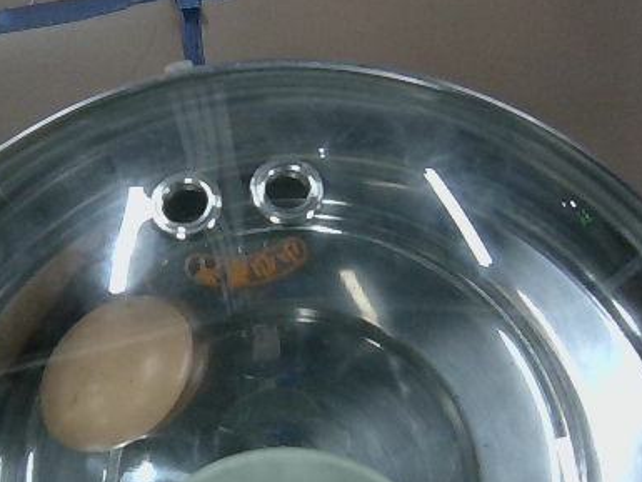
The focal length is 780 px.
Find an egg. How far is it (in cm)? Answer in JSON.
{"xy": [119, 374], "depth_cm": 25.8}
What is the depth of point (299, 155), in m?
0.214
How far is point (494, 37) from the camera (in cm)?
31.4
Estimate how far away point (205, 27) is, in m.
0.320
